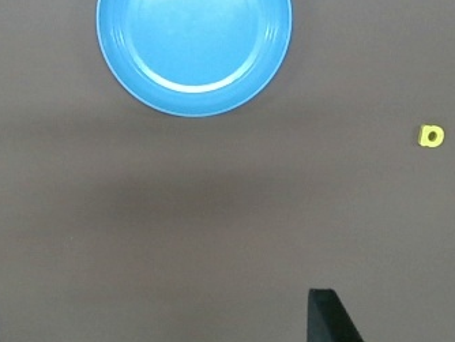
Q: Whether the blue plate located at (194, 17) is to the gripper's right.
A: Yes
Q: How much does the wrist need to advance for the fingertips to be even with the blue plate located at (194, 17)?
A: Around 39.9 centimeters forward.
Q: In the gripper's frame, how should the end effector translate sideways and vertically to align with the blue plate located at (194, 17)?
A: Move 1.7 centimeters right and 11.6 centimeters up.
